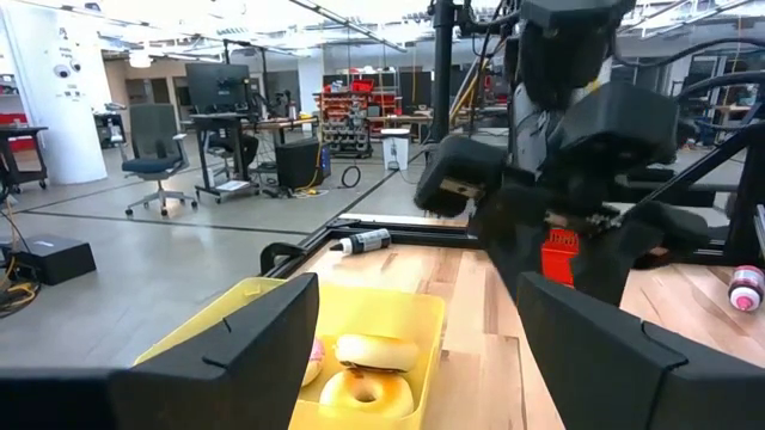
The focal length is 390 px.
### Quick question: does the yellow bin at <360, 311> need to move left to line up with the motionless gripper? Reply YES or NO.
NO

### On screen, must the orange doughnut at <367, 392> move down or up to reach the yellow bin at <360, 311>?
up

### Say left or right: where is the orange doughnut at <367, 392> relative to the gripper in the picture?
left

